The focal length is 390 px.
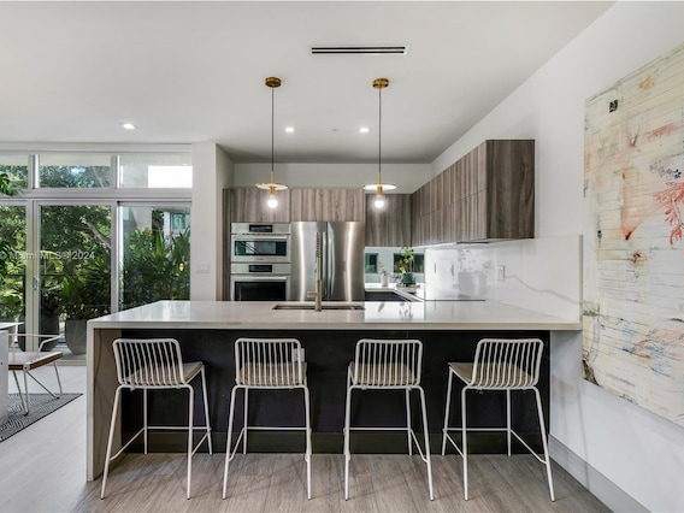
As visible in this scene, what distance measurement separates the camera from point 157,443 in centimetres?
257

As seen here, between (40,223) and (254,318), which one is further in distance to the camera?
(40,223)

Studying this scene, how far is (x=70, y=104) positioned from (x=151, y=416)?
2.73 meters

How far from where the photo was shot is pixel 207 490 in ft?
7.13

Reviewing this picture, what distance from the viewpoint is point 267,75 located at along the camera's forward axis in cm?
278

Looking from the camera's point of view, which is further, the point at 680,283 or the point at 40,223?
the point at 40,223

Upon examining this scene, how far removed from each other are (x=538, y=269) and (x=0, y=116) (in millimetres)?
4894

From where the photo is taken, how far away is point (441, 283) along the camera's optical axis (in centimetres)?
478

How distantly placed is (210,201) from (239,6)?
2.75 m

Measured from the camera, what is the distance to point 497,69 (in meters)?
2.75

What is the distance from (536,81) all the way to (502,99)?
0.48 metres

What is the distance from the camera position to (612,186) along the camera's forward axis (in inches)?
80.1

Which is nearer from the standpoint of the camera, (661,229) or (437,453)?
(661,229)

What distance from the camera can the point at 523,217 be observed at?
2.81 m

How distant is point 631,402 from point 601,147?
1.29 metres

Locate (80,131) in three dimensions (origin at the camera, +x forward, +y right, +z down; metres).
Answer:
(4.05, -2.81, -1.34)

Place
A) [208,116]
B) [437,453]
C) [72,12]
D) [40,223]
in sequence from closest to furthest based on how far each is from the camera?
[72,12], [437,453], [208,116], [40,223]

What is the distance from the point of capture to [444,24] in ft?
7.25

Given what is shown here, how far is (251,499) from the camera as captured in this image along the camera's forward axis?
211cm

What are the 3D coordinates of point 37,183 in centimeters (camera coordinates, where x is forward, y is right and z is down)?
(460, -372, -89)

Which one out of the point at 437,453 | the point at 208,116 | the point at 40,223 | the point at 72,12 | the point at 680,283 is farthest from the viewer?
the point at 40,223

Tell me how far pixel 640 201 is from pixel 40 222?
5.78 metres

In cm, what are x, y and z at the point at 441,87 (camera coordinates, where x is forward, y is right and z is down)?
(301, 76, -130)
